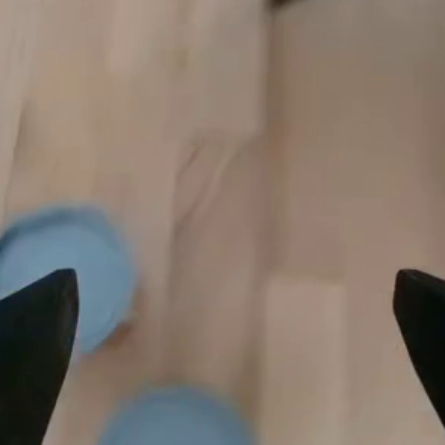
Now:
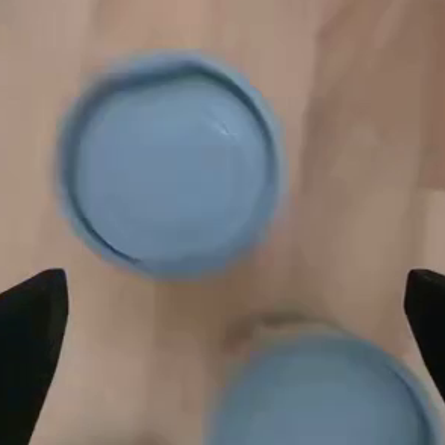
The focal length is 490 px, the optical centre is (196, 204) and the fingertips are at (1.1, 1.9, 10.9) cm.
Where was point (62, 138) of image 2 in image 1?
out of view
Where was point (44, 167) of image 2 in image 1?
out of view
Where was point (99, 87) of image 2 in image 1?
[9, 230]
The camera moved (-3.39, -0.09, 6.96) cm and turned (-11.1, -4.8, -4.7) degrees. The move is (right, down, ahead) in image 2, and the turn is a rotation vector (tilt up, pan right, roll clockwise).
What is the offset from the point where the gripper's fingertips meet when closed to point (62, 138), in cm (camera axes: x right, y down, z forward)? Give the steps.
Match in image 1: out of view, so can't triangulate
Depth ≈ 13.6 cm
Right of the camera = (x - centre x) * depth / focal length = (62 - 196) * 13.6 / 490 = -3.7 cm
Down from the camera = (y - centre y) * depth / focal length = (138 - 204) * 13.6 / 490 = -1.8 cm
From the fingertips = (right, down, depth) - fingertips = (-3.7, -1.8, 13.6) - (1.1, 1.9, 10.9) = (-4.8, -3.7, 2.7) cm
Between the fingers? no
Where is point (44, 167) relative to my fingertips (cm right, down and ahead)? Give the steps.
Match in image 1: out of view, so can't triangulate
Depth ≈ 19.3 cm
Right of the camera = (x - centre x) * depth / focal length = (44 - 196) * 19.3 / 490 = -6.0 cm
Down from the camera = (y - centre y) * depth / focal length = (167 - 204) * 19.3 / 490 = -1.5 cm
From the fingertips = (right, down, depth) - fingertips = (-6.0, -1.5, 19.3) - (1.1, 1.9, 10.9) = (-7.1, -3.4, 8.4) cm
Between the fingers? no
